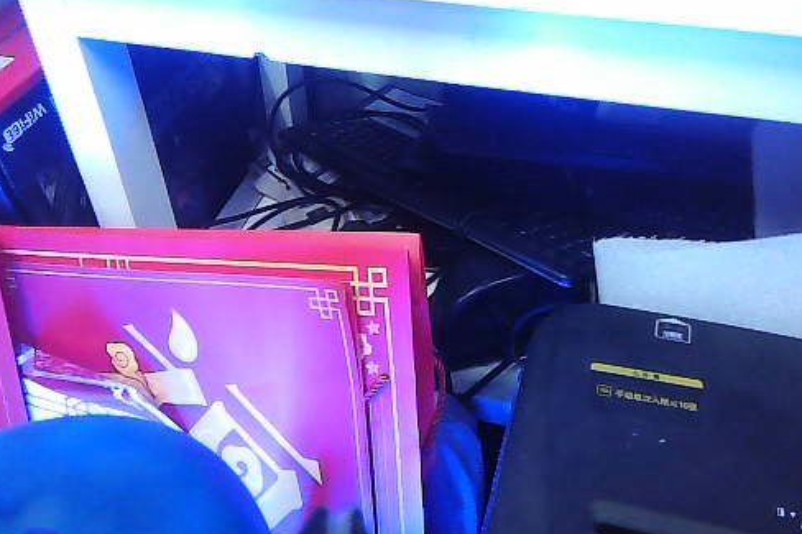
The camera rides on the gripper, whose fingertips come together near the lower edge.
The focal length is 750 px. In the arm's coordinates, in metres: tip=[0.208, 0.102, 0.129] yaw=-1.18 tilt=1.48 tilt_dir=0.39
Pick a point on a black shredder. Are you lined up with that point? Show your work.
Black shredder: at (725, 474)
Where the gripper would land if it went straight down: below the picture
Error right in the picture ≈ 0.183 m
Error up in the picture ≈ 0.208 m
Picture right, in the arm's axes = (cos(yaw), sin(yaw)) = (cos(-1.18), sin(-1.18)) = (0.381, -0.925)
Picture up, in the arm's axes = (-sin(yaw), cos(yaw)) = (0.925, 0.381)
Move = error right × picture right + error up × picture up = 0.183 × (0.381, -0.925) + 0.208 × (0.925, 0.381) = (0.262, -0.090) m
New position = tip + move = (0.208, 0.102) + (0.262, -0.090) = (0.470, 0.012) m
Distance to move = √(0.262² + (-0.090)²) = 0.277 m
Lined up (within 0.02 m)? 0.277 ≥ 0.02, so no
